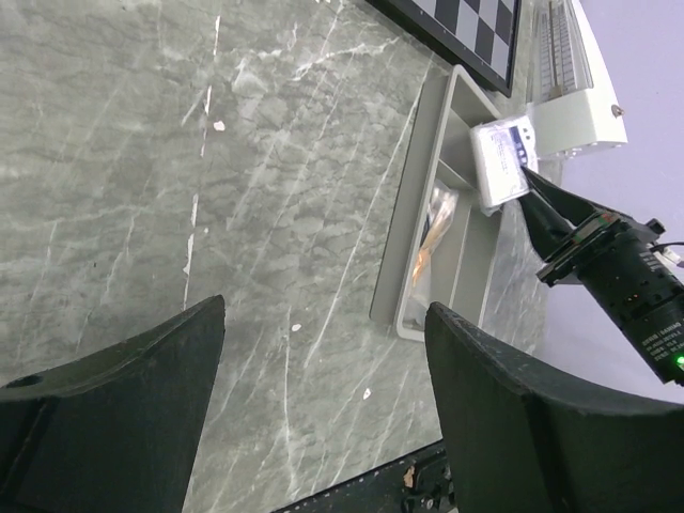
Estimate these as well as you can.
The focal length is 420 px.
How far is the point at (293, 328) from me, looking through this camera? No need to be exact. Use a full sentence.
Looking through the camera, the point at (293, 328) is about 0.30 m away.
Please tell me the depth of the point at (447, 345) as seen from the camera. No need to be exact. Use a full sentence.
From the lens, the point at (447, 345) is about 0.12 m away.
I'd like the distance from the camera to the point at (103, 50). No need to be exact. Use a full sentence.
The camera depth at the point at (103, 50) is 0.20 m.
Is the point at (424, 99) farther from the camera than the point at (464, 258), or is it the other way around? Use a full sentence.
Of the point at (424, 99) and the point at (464, 258), the one farther from the camera is the point at (464, 258).
Straight-line distance, the point at (447, 345) to the point at (464, 258)? No need to be exact. Use a full sentence.
From the point at (447, 345) to the point at (464, 258) it is 0.36 m.
Report the point-to-point distance between the point at (103, 50) and the point at (293, 328). No need to be exact. Use a full sentence.
As the crow flies, the point at (103, 50) to the point at (293, 328) is 0.19 m.
The point at (316, 46) vs the point at (354, 248): is the first one nearer the camera?
yes
Estimate, in the real 3D scene, the distance from the point at (424, 99) to the point at (316, 46). No need to be exact. Use a full sentence.
The actual distance between the point at (424, 99) and the point at (316, 46) is close to 0.12 m.
